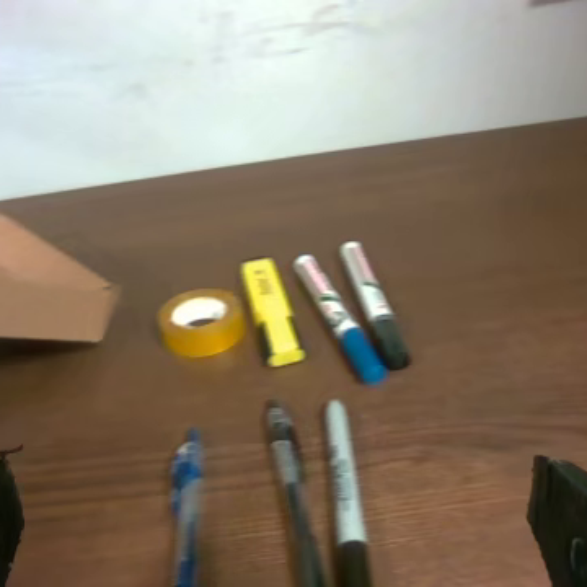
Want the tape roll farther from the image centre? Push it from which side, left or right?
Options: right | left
right
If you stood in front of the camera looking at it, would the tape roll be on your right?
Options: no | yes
yes
